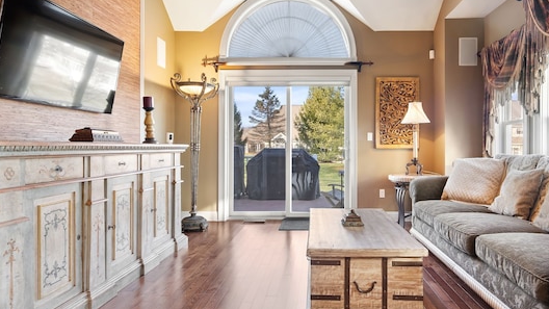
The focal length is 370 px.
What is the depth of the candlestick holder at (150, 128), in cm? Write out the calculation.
Endpoints: (150, 109), (149, 143)
Physical span ≈ 31.6 cm
Apparent span = √((150 - 149)² + (143 - 109)²) = 34 px
Depth = focal length × physical span / apparent span = 370 × 31.6 / 34 = 343.9 cm
